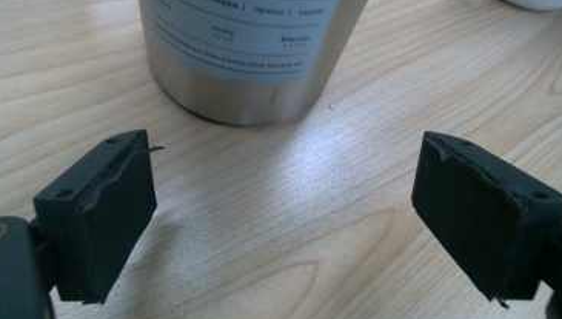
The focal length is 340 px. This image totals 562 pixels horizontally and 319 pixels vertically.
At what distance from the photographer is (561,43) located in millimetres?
231

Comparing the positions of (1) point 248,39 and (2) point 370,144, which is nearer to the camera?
(1) point 248,39

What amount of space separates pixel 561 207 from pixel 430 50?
0.155 meters

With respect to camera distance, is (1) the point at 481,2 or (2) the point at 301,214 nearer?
(2) the point at 301,214

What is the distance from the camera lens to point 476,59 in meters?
0.203

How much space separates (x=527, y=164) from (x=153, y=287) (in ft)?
0.579

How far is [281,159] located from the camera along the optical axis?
14.0cm

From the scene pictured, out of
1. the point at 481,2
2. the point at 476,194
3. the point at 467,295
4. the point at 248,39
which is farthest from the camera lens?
the point at 481,2

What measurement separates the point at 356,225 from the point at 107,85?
120 mm

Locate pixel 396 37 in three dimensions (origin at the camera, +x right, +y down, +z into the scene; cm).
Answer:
(6.7, -7.1, 19.8)

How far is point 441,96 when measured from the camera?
0.180 meters

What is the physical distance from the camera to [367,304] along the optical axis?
11.8cm

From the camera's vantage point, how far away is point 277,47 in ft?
0.349

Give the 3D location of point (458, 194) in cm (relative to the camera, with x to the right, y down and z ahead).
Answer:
(4.4, 0.9, 8.5)

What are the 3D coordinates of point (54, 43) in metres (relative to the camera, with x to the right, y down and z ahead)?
(-0.103, -0.053, 0.145)

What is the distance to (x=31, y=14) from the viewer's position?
151mm

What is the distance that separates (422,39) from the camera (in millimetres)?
202

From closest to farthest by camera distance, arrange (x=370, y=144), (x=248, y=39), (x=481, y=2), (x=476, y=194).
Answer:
(x=476, y=194), (x=248, y=39), (x=370, y=144), (x=481, y=2)

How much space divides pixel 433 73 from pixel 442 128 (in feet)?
0.126

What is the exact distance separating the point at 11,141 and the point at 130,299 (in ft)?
0.249

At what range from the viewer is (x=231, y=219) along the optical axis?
0.123 meters

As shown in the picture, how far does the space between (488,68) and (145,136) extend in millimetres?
199

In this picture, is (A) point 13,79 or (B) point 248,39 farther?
(A) point 13,79
